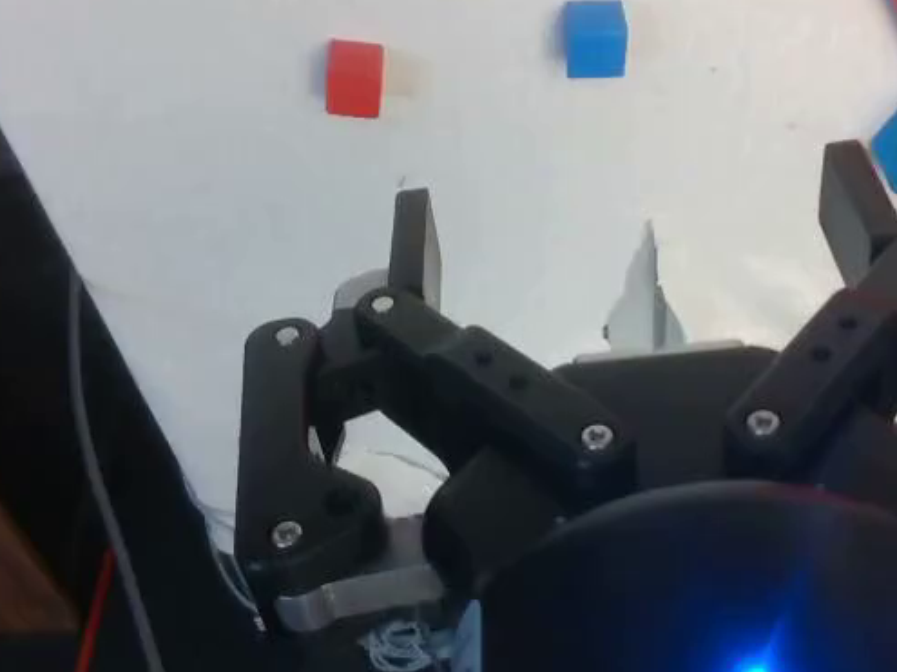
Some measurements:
Q: If this photo were rotated a quarter turn counterclockwise, would the small red block seen at (354, 73) end up above or below the small blue cube seen at (593, 20)?
A: below
Q: Suppose the small blue cube seen at (593, 20) leans over sideways onto the small red block seen at (354, 73). Which side of the small blue cube seen at (593, 20) should be propped, left or right, camera's view?
A: left
